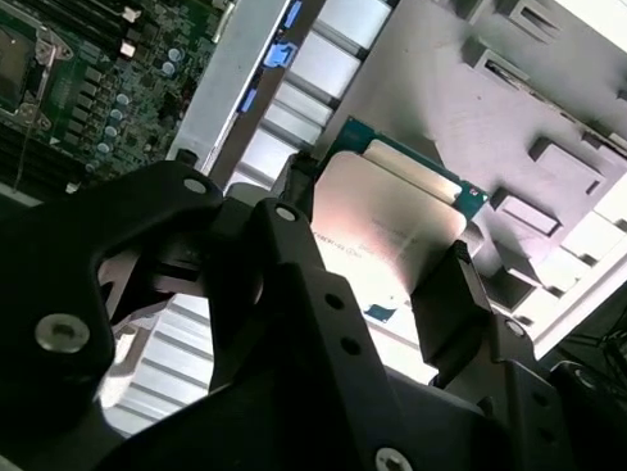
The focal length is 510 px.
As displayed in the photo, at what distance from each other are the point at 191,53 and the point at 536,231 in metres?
0.29

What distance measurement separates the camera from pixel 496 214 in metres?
0.41

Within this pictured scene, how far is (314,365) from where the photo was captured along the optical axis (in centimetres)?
7.7

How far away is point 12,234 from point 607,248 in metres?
0.46

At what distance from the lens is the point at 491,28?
33.7 centimetres

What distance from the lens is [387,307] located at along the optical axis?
0.15 m

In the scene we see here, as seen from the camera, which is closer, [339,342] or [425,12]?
[339,342]

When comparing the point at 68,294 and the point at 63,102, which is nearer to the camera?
the point at 68,294

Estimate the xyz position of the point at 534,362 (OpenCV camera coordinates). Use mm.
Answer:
(50, 29, 112)

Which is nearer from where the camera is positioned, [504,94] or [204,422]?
[204,422]

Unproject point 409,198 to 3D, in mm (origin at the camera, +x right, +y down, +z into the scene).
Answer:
(29, -11, 151)

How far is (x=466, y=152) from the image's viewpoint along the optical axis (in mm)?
384

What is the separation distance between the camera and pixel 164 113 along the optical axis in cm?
35.0

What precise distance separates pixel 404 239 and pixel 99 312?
0.321 feet

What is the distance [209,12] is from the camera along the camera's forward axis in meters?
0.33

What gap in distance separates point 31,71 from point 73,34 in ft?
0.14

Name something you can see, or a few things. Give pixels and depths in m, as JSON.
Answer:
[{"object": "cpu", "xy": [384, 212], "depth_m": 0.151}]

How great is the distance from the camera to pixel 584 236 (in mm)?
426
